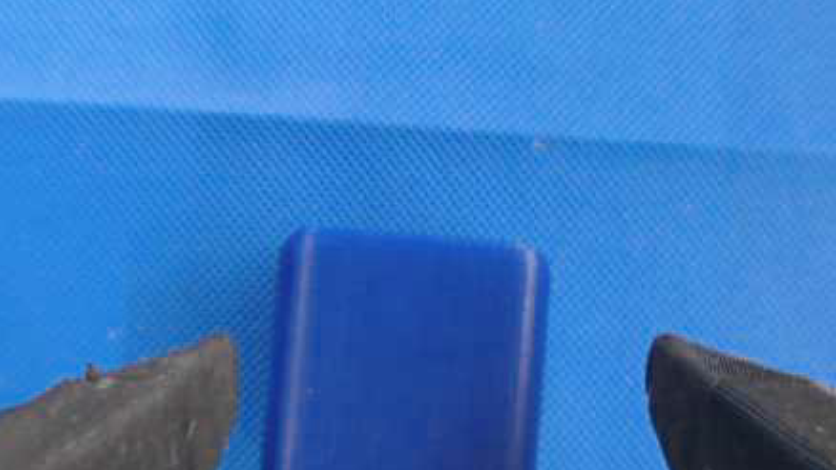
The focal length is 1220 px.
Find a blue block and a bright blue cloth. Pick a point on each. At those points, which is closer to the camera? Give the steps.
Blue block: at (405, 367), depth ≈ 18.2 cm
Bright blue cloth: at (443, 21), depth ≈ 22.7 cm
Depths: 18.2 < 22.7
Closer: blue block
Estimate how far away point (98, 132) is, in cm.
22.1
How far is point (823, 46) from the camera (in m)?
0.233
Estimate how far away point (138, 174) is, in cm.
22.1
